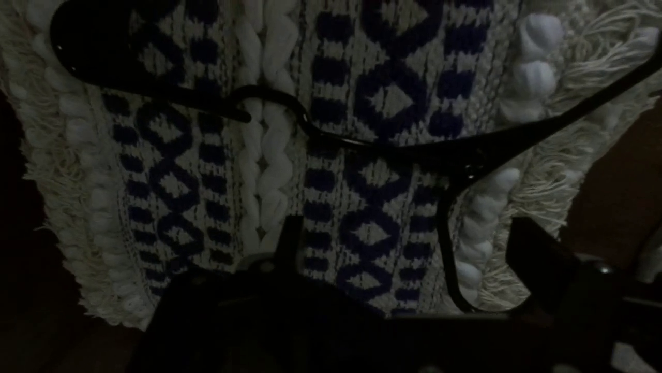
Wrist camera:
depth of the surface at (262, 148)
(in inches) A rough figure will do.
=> 9 in
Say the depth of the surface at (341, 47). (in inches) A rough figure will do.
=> 8 in
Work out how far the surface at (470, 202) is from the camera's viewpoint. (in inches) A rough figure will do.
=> 9 in
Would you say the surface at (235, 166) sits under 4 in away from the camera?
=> no
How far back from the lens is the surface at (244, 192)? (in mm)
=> 241 mm
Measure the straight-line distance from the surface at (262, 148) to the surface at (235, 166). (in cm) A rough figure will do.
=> 3 cm
